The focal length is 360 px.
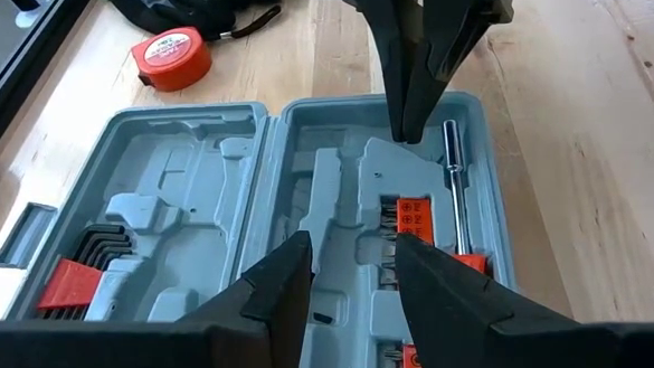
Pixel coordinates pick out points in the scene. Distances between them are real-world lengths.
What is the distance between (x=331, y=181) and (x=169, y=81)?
17.8 centimetres

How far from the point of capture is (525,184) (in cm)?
20.7

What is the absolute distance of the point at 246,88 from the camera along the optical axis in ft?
0.944

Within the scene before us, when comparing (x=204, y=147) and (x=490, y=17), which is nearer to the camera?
(x=490, y=17)

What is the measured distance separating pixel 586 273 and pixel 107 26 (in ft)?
1.525

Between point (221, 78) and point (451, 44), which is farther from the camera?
point (221, 78)

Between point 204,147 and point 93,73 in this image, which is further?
point 93,73

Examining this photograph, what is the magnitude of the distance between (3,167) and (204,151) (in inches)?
7.05

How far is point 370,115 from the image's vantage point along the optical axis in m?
0.237

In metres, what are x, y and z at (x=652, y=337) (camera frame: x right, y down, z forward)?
(0.032, 0.015, 0.035)

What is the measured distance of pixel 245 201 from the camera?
0.204 m

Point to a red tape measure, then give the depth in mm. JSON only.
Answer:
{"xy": [169, 57], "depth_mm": 293}

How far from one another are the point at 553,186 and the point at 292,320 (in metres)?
0.188

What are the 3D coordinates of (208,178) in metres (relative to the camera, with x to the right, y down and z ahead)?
(-0.078, -0.004, 0.238)

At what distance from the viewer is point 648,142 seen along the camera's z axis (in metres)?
0.209

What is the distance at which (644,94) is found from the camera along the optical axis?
227 mm

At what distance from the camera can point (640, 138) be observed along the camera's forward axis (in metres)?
0.212

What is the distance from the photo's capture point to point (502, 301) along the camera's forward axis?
6.5 centimetres
